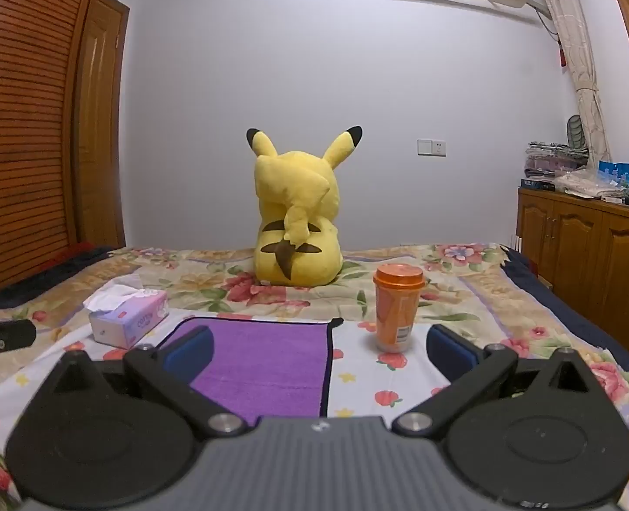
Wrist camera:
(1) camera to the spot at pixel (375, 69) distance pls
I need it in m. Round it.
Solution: Around 1.57 metres
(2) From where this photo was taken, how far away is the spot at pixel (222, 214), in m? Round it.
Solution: Around 1.85 metres
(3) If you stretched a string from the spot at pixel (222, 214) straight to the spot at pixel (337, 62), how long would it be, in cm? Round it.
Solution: Around 111 centimetres
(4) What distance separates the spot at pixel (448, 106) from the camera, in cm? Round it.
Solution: Around 159 centimetres
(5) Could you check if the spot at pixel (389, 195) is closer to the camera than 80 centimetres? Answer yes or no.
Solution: No
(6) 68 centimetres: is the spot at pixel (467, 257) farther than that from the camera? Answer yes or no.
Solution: Yes
